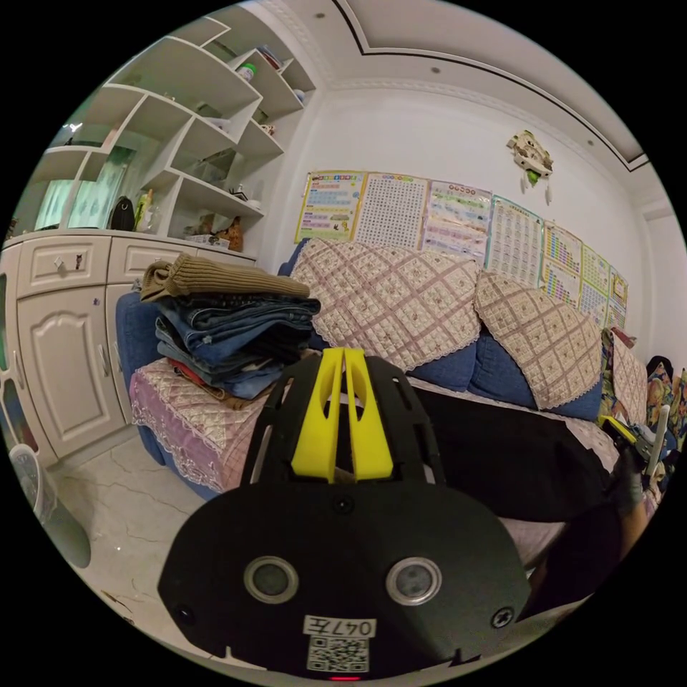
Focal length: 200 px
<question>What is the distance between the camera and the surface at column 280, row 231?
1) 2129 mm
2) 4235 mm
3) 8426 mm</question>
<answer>1</answer>
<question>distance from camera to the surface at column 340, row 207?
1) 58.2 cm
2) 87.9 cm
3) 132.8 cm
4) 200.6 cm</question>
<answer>4</answer>
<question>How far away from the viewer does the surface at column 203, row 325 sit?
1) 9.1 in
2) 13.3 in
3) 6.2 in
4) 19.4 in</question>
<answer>4</answer>
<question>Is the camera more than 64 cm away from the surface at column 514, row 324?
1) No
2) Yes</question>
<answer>2</answer>
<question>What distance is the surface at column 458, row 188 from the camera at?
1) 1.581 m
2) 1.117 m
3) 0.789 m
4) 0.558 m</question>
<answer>1</answer>
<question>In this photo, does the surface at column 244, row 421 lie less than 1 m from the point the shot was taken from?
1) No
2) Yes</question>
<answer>2</answer>
